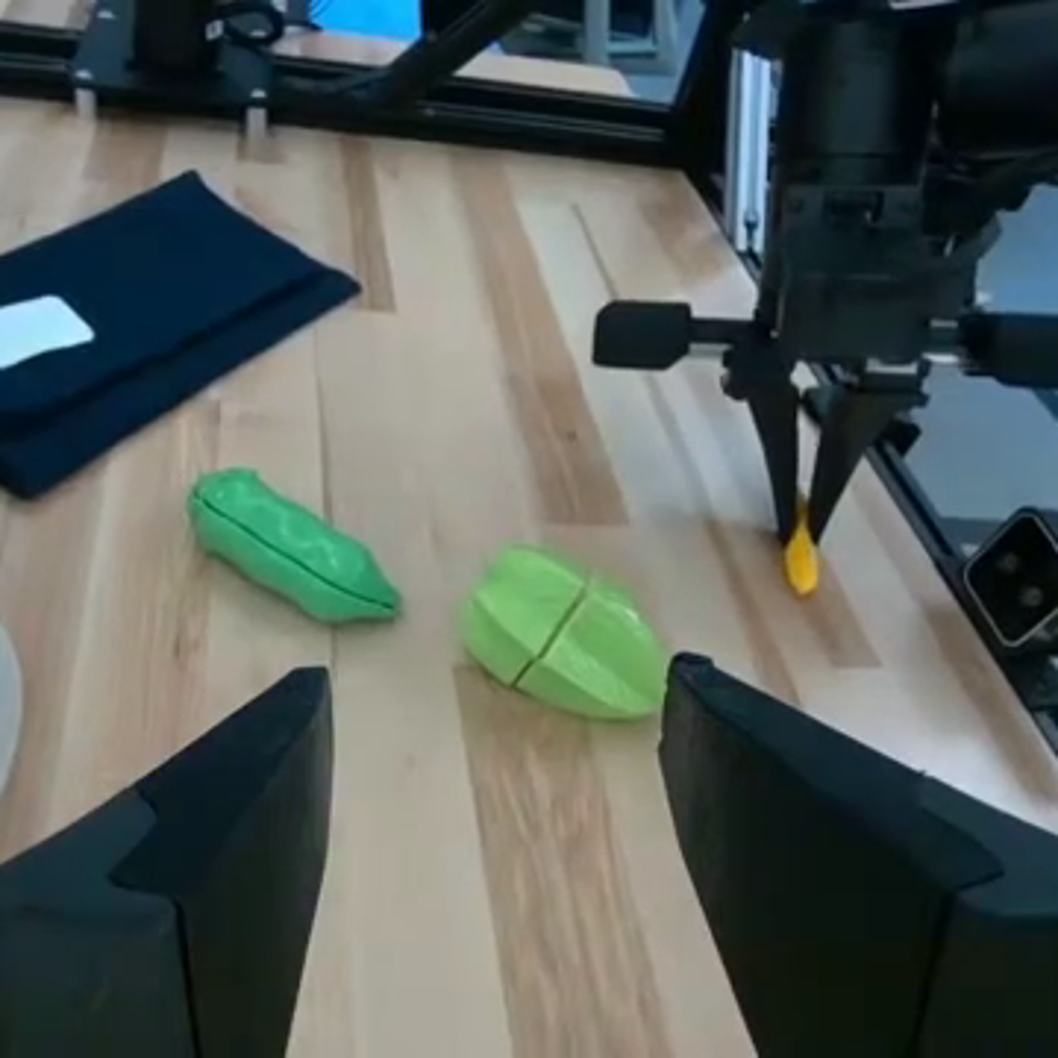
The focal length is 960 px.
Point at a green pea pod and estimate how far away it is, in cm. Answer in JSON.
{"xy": [260, 530], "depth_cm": 34.5}
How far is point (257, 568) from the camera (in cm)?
34.5
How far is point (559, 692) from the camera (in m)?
0.33
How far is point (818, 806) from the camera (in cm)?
7.1
